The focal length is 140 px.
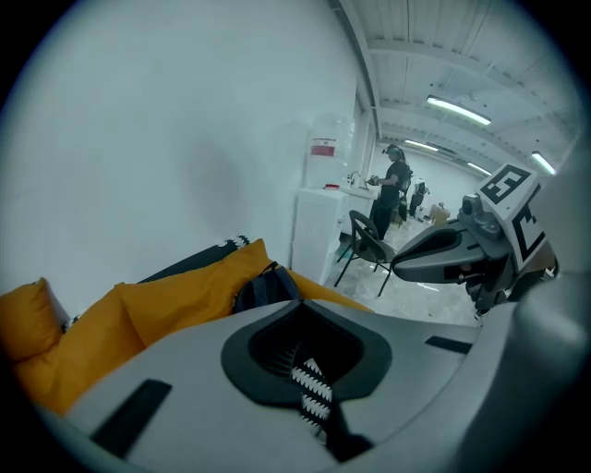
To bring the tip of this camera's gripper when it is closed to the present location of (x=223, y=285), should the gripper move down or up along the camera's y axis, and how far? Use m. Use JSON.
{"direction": "down", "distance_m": 0.105}

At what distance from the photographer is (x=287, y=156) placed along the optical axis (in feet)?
2.407

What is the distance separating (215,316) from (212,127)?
0.596 metres

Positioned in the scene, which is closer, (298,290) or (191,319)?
(191,319)

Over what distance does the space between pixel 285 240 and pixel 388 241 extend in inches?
82.12

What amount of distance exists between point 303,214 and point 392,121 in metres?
4.482

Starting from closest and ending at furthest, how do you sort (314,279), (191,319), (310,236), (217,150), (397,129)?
1. (191,319)
2. (217,150)
3. (310,236)
4. (314,279)
5. (397,129)

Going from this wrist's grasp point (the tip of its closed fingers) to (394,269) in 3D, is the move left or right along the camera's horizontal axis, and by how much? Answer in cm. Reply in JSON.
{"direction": "right", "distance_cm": 11.2}

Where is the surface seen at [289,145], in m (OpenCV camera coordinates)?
(-0.043, -0.500, 0.713)

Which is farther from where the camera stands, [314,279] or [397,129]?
[397,129]

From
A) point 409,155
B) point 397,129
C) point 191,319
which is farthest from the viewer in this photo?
point 409,155

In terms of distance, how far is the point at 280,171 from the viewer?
0.729 m

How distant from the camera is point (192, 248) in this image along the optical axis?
452mm

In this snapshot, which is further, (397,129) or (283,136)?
(397,129)

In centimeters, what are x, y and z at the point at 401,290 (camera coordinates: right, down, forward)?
(115.1, 63.0, 126.8)

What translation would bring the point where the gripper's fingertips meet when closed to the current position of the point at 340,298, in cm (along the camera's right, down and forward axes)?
(16.1, 20.2, 39.3)

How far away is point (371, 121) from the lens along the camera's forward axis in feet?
8.866

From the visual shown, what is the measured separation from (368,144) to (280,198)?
3.618m

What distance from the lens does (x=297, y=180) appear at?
892 mm

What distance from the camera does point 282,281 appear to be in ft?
1.515

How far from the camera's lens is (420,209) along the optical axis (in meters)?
3.735

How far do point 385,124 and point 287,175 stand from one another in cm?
472.7

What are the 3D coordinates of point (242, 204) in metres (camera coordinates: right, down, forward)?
(-0.246, -0.131, 0.598)

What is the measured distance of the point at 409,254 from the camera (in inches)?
5.71

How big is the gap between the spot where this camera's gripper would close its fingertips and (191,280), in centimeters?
39.6

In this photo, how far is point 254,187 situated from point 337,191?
0.516 m

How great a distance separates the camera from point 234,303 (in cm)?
37.3
